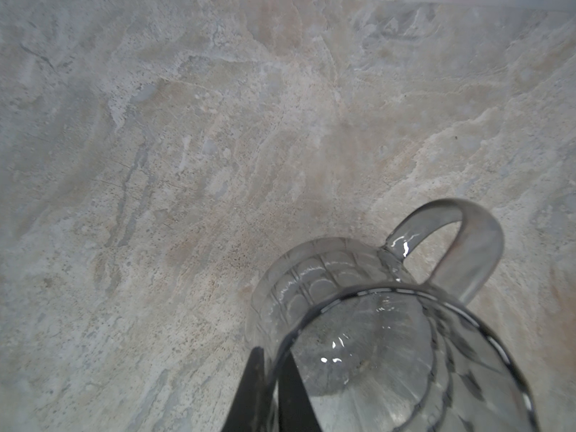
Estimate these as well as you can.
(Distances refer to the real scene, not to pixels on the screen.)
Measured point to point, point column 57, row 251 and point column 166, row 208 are 8 cm apart.
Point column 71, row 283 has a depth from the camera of 15 cm.
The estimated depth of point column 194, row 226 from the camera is 17 cm.
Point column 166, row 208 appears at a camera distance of 16 cm.
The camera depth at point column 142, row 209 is 16 cm.
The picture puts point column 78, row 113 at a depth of 17 cm.
